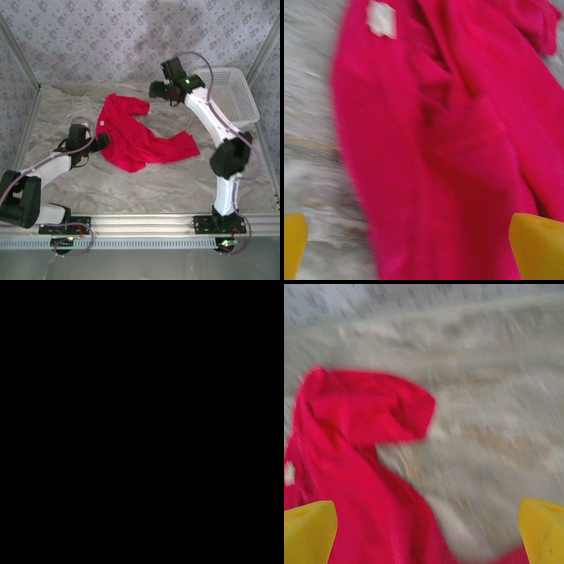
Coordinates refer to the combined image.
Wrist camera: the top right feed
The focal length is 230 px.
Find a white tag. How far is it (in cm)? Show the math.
Position in the image: (382, 19)
Edges: (366, 19), (396, 19)
Size in the image = 396 - 366 = 30 px
Real size: about 2.4 cm
Distance = focal length * real size / size in the image = 230 * 2.4 / 30 = 18.4 cm
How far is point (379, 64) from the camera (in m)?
0.163
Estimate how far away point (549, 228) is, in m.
0.074
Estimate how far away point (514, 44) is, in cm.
20.9
